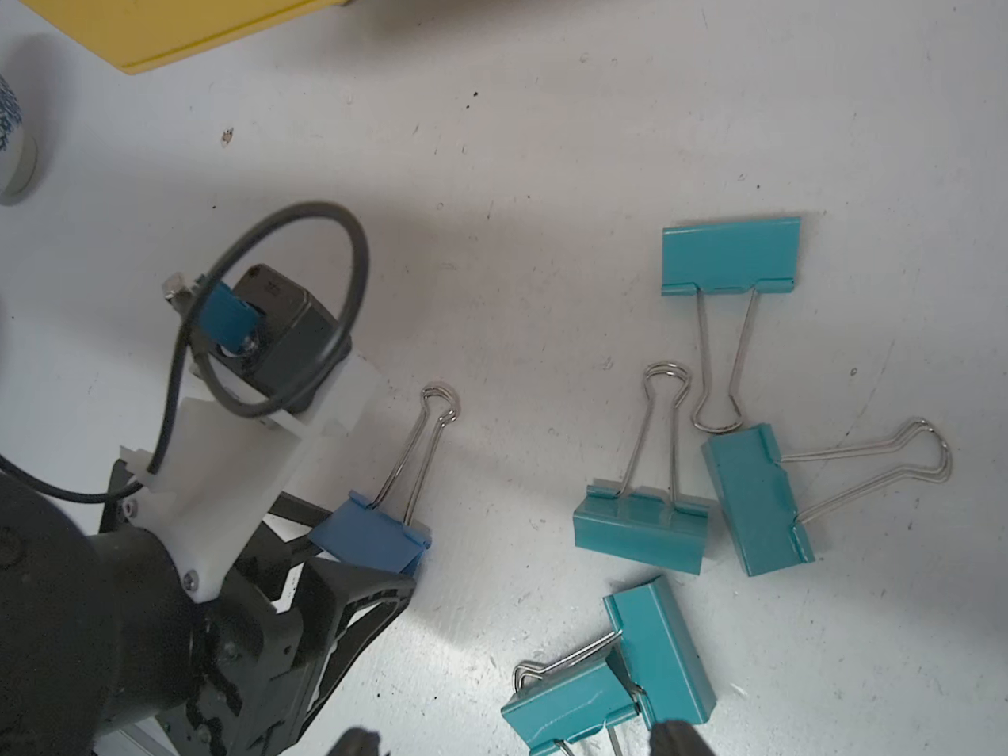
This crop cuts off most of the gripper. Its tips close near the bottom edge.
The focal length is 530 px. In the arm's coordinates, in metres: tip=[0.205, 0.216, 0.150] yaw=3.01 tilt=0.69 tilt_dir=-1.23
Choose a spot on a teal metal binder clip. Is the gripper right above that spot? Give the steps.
Teal metal binder clip: pixel (635, 673)
Where the gripper would land: (588, 612)
Error right in the picture ≈ 0.018 m
Error up in the picture ≈ -0.019 m
Picture right, in the arm's axes = (cos(yaw), sin(yaw)) = (cos(3.01), sin(3.01)) = (-0.991, 0.131)
Picture up, in the arm's axes = (-sin(yaw), cos(yaw)) = (-0.131, -0.991)
Move = error right × picture right + error up × picture up = 0.018 × (-0.991, 0.131) + (-0.019) × (-0.131, -0.991) = (-0.015, 0.021) m
New position = tip + move = (0.205, 0.216) + (-0.015, 0.021) = (0.190, 0.237) m
Length of the move = √((-0.015)² + 0.021²) = 0.026 m
Lined up (within 0.02 m)? 0.026 ≥ 0.02, so no
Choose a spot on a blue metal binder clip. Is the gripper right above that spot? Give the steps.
Blue metal binder clip: pixel (645, 525)
Where the gripper would land: (588, 612)
Error right in the picture ≈ 0.024 m
Error up in the picture ≈ 0.033 m
Picture right, in the arm's axes = (cos(yaw), sin(yaw)) = (cos(3.01), sin(3.01)) = (-0.991, 0.131)
Picture up, in the arm's axes = (-sin(yaw), cos(yaw)) = (-0.131, -0.991)
Move = error right × picture right + error up × picture up = 0.024 × (-0.991, 0.131) + 0.033 × (-0.131, -0.991) = (-0.028, -0.030) m
New position = tip + move = (0.205, 0.216) + (-0.028, -0.030) = (0.177, 0.186) m
Length of the move = √((-0.028)² + (-0.030)²) = 0.041 m
Lined up (within 0.02 m)? 0.041 ≥ 0.02, so no
